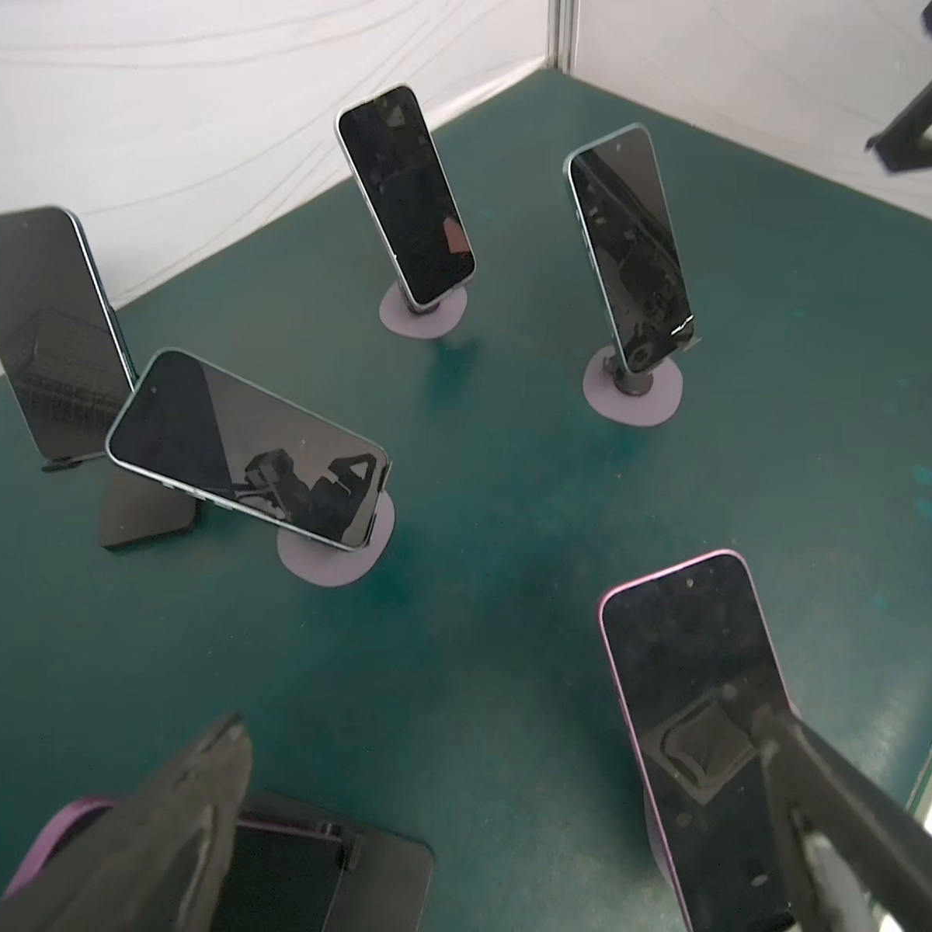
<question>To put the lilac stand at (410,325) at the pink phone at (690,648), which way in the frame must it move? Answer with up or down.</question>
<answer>Down</answer>
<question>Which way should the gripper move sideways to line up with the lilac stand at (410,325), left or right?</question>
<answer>Left</answer>
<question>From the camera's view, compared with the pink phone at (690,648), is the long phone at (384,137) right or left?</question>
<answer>Left</answer>
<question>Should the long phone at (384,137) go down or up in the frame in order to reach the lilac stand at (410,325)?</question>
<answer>Down</answer>
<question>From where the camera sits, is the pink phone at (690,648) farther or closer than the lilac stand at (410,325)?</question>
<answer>Closer</answer>
